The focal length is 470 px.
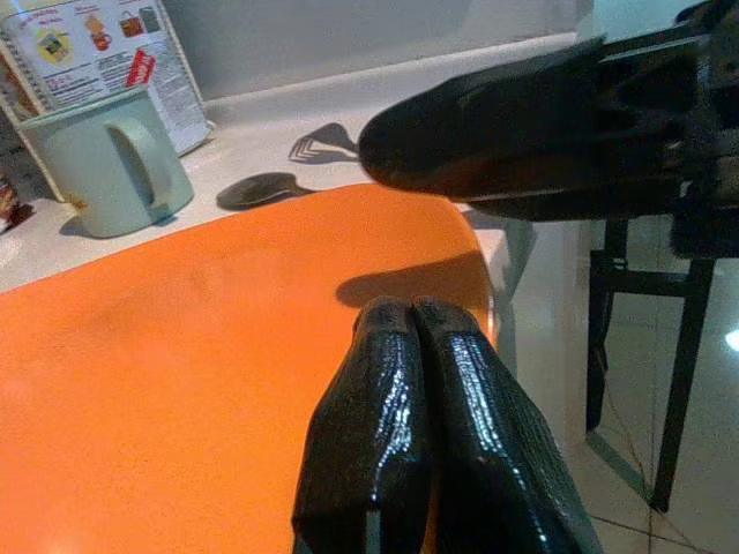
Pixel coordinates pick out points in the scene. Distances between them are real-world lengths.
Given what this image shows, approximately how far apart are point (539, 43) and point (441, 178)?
0.298m

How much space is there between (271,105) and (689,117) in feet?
1.516

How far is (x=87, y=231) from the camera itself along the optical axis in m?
0.333

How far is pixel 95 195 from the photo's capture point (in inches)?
11.93

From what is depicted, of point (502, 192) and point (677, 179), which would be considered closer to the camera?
point (677, 179)

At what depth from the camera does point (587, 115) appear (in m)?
0.096

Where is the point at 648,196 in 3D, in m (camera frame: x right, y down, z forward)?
(0.062, -0.018, 0.104)

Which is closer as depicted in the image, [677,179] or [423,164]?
[677,179]

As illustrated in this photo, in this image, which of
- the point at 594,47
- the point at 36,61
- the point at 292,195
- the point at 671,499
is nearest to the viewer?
the point at 594,47

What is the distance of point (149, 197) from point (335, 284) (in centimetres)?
19.6

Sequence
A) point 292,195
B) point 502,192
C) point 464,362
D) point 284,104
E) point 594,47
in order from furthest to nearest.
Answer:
point 284,104 → point 292,195 → point 502,192 → point 594,47 → point 464,362

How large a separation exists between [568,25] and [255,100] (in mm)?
312

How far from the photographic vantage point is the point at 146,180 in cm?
30.6

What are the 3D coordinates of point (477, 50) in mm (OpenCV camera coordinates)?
(86, -187, 379)

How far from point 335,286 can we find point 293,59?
36.0 centimetres

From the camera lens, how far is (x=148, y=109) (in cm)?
30.9

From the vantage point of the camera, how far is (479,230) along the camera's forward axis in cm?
18.0

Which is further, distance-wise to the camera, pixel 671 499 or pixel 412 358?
pixel 671 499

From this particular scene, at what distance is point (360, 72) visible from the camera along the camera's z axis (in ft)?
1.430

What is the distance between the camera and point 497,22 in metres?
0.364

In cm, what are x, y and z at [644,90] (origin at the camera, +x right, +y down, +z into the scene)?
(5.3, -3.7, 9.0)

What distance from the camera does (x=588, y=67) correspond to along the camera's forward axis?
9.3cm
